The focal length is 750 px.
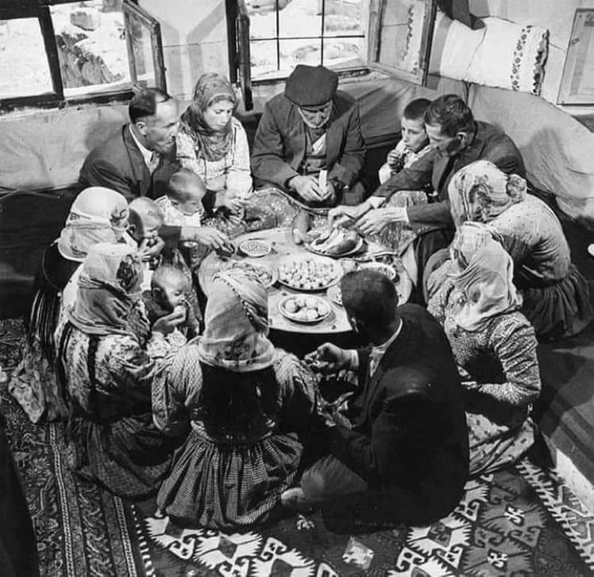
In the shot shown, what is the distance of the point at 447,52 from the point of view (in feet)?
21.2

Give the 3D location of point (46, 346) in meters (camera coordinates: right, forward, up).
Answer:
(-1.30, 3.91, -0.30)

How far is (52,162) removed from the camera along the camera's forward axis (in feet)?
17.3

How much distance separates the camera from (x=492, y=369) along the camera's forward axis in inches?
143

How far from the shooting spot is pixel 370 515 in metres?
3.56

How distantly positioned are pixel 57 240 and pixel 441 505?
90.5 inches

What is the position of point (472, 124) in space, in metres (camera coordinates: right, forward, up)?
(1.05, 4.48, 0.98)

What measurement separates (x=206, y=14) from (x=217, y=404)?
3.75 meters

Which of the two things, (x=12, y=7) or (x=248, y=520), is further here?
(x=12, y=7)

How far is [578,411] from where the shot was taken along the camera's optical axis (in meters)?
4.02

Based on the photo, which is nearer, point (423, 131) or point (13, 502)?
point (13, 502)

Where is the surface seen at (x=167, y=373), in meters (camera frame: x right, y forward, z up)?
(-0.57, 3.31, -0.37)

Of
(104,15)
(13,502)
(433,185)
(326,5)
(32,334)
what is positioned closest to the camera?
(13,502)

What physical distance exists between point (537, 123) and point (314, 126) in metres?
1.87

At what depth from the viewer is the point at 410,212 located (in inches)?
178

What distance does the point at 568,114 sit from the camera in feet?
19.0

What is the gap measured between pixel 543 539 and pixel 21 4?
465 cm

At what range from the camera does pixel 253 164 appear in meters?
5.29

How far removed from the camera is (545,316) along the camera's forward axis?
13.9 ft

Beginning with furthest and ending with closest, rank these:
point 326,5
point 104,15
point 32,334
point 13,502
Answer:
point 326,5 → point 104,15 → point 32,334 → point 13,502

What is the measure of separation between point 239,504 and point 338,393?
2.51ft

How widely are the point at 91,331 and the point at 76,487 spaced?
0.93 meters

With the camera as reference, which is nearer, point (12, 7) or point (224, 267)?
point (224, 267)
